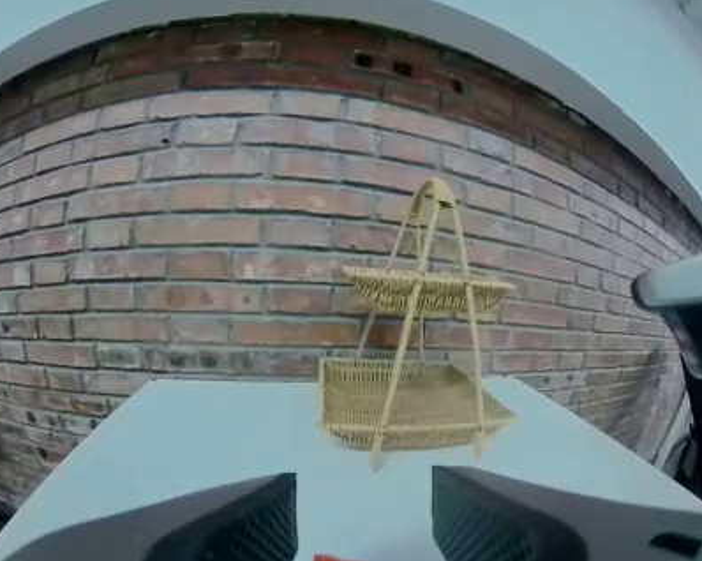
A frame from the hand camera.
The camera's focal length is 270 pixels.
**Say which is nearer to the lens: pixel (293, 464) or pixel (341, 170).**
pixel (293, 464)

**Tell me the distance from the camera to pixel (258, 392). (Unit: centimetres) Leave out the unit.**
42.2

**What's the camera's distance to pixel (261, 281)? (Unit: centimetres) Leave out the unit.**
46.1

**Distance from camera: which is greater, pixel (478, 147) or pixel (249, 406)?**
pixel (478, 147)

**Estimate the distance between the camera and pixel (201, 478). (Unit: centimetres) Leave out the unit.**
21.1

